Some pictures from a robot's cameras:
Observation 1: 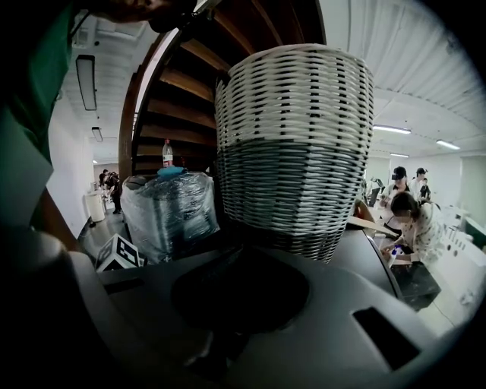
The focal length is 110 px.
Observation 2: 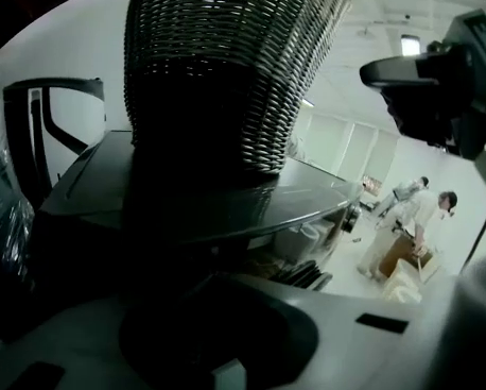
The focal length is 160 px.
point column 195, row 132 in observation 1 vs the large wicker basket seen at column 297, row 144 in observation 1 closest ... large wicker basket seen at column 297, row 144 in observation 1
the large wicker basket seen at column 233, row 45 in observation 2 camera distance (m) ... 0.140
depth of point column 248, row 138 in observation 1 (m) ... 0.167
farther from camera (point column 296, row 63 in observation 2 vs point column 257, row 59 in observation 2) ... point column 296, row 63 in observation 2
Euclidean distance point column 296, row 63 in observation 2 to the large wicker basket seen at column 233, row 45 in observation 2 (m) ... 0.103
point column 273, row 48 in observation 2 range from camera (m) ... 0.158
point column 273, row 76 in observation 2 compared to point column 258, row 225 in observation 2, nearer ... point column 258, row 225 in observation 2
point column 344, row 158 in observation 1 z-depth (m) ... 0.122
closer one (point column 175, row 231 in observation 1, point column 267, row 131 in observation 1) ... point column 267, row 131 in observation 1
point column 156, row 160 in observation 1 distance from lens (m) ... 1.318
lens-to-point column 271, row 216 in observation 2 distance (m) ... 0.145
